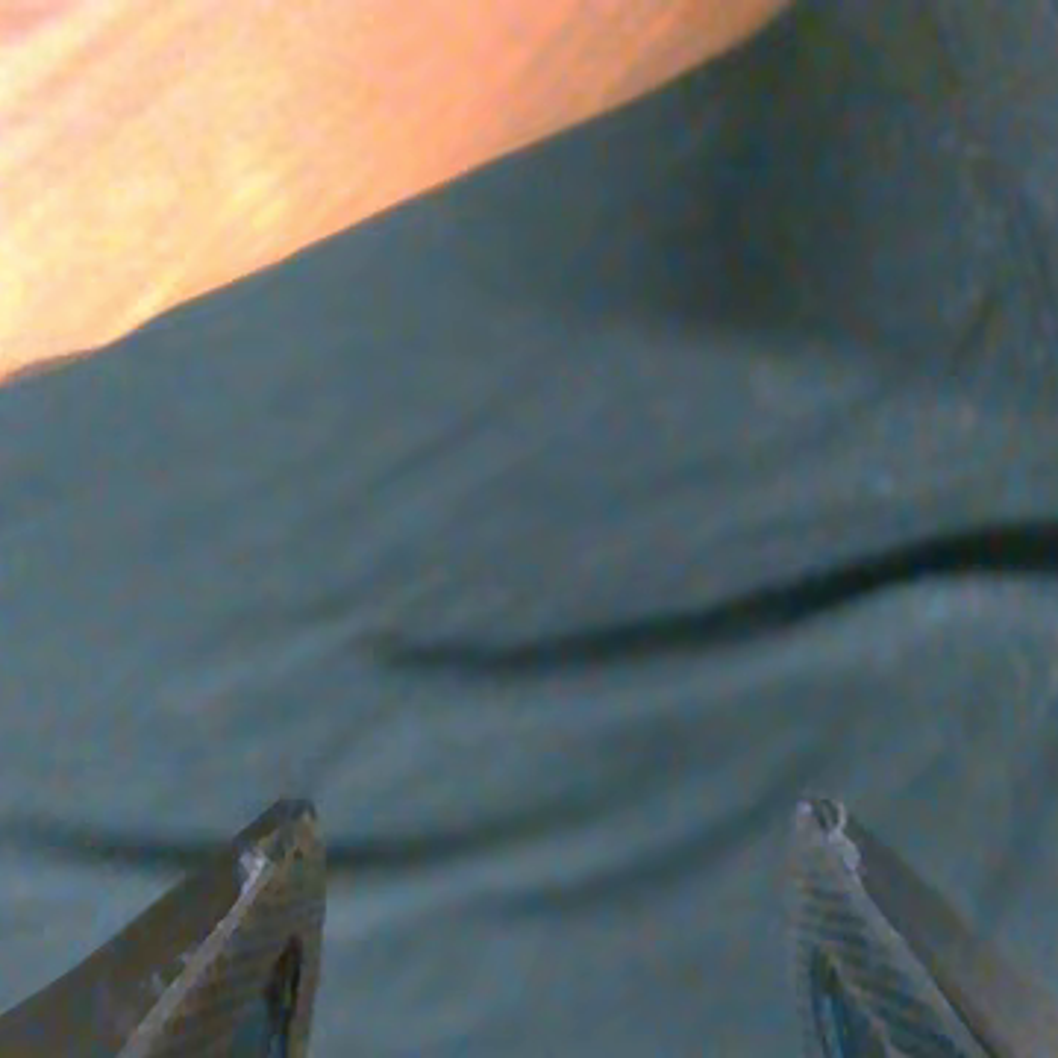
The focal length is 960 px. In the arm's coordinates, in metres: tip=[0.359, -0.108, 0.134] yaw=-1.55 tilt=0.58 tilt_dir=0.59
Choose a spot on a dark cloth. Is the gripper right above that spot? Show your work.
Dark cloth: pixel (668, 501)
Going straight down, the gripper lands at: (758, 694)
Gap right in the image: about -0.023 m
Gap up in the image: about 0.048 m
Image right, in the arm's axes = (cos(yaw), sin(yaw)) = (cos(-1.55), sin(-1.55)) = (0.021, -1.000)
Image up, in the arm's axes = (-sin(yaw), cos(yaw)) = (1.000, 0.021)
Move = gap right * image right + gap up * image up = -0.023 * (0.021, -1.000) + 0.048 * (1.000, 0.021) = (0.048, 0.024) m
Target = tip + move = (0.359, -0.108) + (0.048, 0.024) = (0.407, -0.084) m
Distance to move = sqrt(0.048^2 + 0.024^2) = 0.054 m
Lined up (within 0.02 m)? 0.054 >= 0.02, so no
